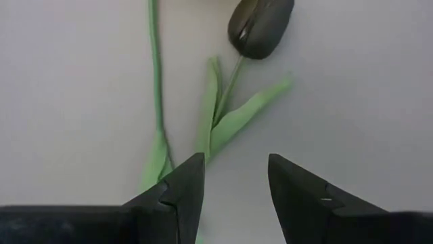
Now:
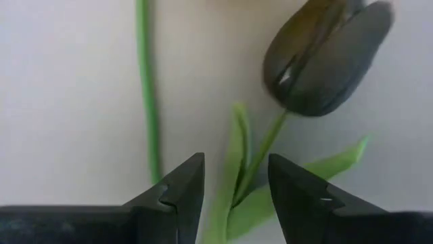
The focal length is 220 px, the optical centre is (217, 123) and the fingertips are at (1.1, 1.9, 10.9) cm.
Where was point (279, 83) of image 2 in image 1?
[239, 38]
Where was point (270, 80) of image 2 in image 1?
[233, 37]
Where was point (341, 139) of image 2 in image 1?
[277, 75]
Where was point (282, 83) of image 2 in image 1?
[241, 38]
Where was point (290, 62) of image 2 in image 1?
[246, 24]
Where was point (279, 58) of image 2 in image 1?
[239, 21]
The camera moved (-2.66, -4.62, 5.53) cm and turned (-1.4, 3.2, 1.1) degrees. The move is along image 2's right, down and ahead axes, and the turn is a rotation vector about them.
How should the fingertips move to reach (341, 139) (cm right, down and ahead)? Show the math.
In image 1: (277, 75)
Lens distortion: small
Without the rotation = (277, 75) rotated by (1.4, -3.2, -1.1) degrees = (263, 69)
Disparity in x = 263 − 341 = -78 px
Pixels from centre = 263 − 217 = 46 px
Depth = (focal length × move right − pixels from centre × move ahead) / disparity = (220 × (-2.66) − 46 × 5.53) / (-78) = (-585.2 − 254.38) / (-78) = -839.58 / (-78) = 10.8 cm
Right of the camera = (x − centre x) × depth / focal length = (341 − 217) × 10.8 / 220 = 6.1 cm
Down from the camera = (y − centre y) × depth / focal length = (139 − 123) × 10.8 / 220 = 0.8 cm
Offset = (right, down, depth) − fingertips = (6.1, 0.8, 10.8) − (1.1, 1.9, 10.9) = (5.0, -1.1, -0.1) cm
Would the fingertips close on that exact spot? no
